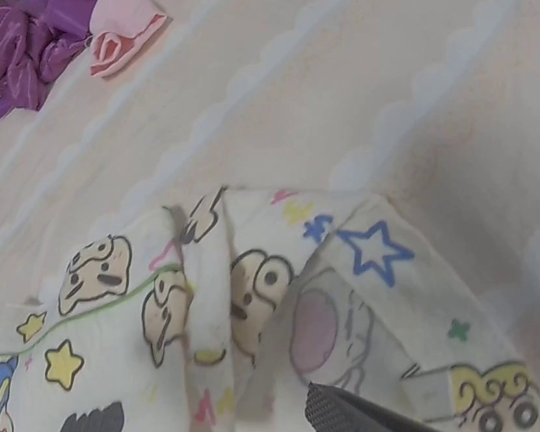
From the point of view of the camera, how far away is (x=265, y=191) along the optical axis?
0.155 meters

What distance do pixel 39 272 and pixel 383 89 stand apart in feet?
0.740

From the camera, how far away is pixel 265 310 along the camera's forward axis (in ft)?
0.422

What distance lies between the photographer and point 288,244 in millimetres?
135

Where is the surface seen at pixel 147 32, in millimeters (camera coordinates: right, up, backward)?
(-79, 135, -216)

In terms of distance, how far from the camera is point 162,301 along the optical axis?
0.129 meters

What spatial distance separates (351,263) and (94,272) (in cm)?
11.8

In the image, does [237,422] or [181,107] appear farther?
[181,107]

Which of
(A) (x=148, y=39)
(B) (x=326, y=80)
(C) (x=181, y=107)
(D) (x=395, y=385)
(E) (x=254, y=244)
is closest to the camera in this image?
(D) (x=395, y=385)

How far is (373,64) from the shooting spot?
165mm

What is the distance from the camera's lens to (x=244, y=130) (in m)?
0.174

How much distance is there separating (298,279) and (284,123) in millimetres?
76

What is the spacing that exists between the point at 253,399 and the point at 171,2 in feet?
0.882

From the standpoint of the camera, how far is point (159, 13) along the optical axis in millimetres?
212

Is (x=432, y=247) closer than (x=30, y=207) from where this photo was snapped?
Yes

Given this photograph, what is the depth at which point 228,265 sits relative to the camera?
133 mm

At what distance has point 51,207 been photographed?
19.9 centimetres

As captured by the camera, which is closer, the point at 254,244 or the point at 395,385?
the point at 395,385

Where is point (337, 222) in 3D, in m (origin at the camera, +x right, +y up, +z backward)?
(0.027, -0.002, -0.139)

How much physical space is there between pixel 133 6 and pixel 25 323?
23.8 cm

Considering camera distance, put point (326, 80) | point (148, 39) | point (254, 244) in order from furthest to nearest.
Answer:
1. point (148, 39)
2. point (326, 80)
3. point (254, 244)

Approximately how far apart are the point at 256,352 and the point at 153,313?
1.74 inches

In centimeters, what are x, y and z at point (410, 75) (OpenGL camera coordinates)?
(6.9, 6.4, -15.8)
